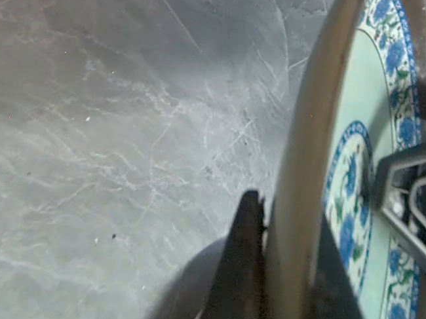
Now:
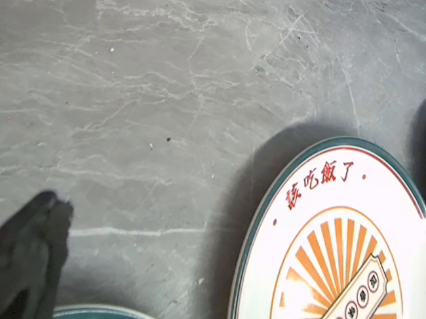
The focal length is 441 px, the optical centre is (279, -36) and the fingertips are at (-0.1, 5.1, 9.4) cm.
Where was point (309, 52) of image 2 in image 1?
[250, 161]
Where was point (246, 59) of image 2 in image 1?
[199, 157]
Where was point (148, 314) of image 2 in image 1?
out of view
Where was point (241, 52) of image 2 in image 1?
[198, 148]
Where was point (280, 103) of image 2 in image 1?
[218, 211]
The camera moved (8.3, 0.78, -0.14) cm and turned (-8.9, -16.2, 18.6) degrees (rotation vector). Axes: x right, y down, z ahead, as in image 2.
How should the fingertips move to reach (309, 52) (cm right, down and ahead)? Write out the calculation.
In image 1: (250, 161)
Lens distortion: small
Without the rotation = (250, 161) rotated by (8.9, 16.2, -18.6) degrees = (426, 69)
Shift in x = 426 - 309 = 117 px
Pixels from centre = 426 - 279 = 147 px
Depth = (focal length × move right - pixels from centre × move ahead) / shift = (441 × 8.3 - 147 × (-0.14)) / 117 = (3660.3 - (-20.58)) / 117 = 3680.88 / 117 = 31.5 cm
Right of the camera ≈ 2.1 cm
Down from the camera ≈ 5.9 cm
From the fingertips = (right, down, depth) - fingertips = (2.1, 5.9, 31.5) - (-0.1, 5.1, 9.4) = (2.2, 0.8, 22.1) cm
Would closing now pinch that exact spot? no
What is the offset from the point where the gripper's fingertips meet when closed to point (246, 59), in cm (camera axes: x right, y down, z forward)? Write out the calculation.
In image 1: (199, 157)
Lens distortion: small
Without the rotation = (199, 157) rotated by (8.9, 16.2, -18.6) degrees = (376, 77)
Shift in x = 376 - 246 = 130 px
Pixels from centre = 376 - 279 = 97 px
Depth = (focal length × move right - pixels from centre × move ahead) / shift = (441 × 8.3 - 97 × (-0.14)) / 130 = (3660.3 - (-13.58)) / 130 = 3673.88 / 130 = 28.3 cm
Right of the camera ≈ -2.2 cm
Down from the camera ≈ 5.7 cm
From the fingertips = (right, down, depth) - fingertips = (-2.2, 5.7, 28.3) - (-0.1, 5.1, 9.4) = (-2.1, 0.6, 18.9) cm
Would closing now pinch that exact spot? no
